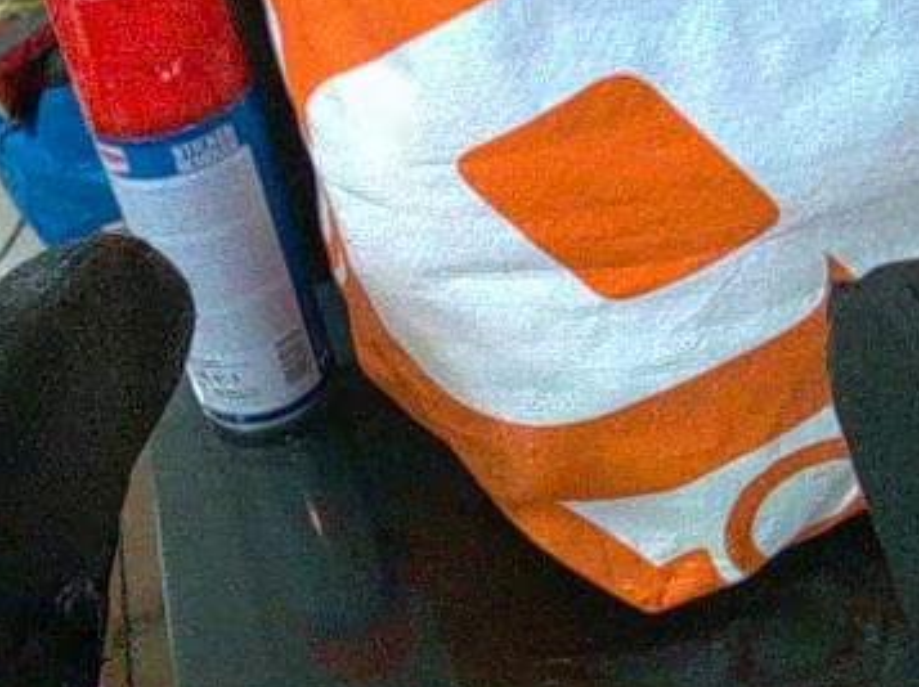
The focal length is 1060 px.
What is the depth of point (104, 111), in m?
0.36
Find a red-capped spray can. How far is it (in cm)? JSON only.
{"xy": [142, 21], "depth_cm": 34.0}
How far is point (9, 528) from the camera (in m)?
0.07
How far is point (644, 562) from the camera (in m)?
0.33
